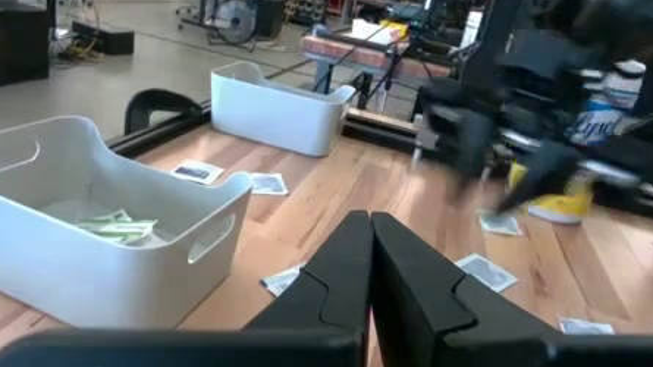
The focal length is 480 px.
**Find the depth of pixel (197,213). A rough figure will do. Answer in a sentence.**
The range from the camera to pixel (197,213) is 40 centimetres.

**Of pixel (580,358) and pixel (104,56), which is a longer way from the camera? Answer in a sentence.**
Looking at pixel (580,358) and pixel (104,56), the one further back is pixel (104,56).

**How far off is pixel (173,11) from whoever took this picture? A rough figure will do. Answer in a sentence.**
The distance from the camera to pixel (173,11) is 470 centimetres.

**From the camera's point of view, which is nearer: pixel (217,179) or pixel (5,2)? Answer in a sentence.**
In the depth comparison of pixel (217,179) and pixel (5,2), the closer one is pixel (217,179).

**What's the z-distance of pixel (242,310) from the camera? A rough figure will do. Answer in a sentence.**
The distance between the lens and pixel (242,310) is 36 centimetres.

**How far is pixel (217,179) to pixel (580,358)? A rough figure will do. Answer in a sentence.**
Pixel (217,179) and pixel (580,358) are 53 centimetres apart.

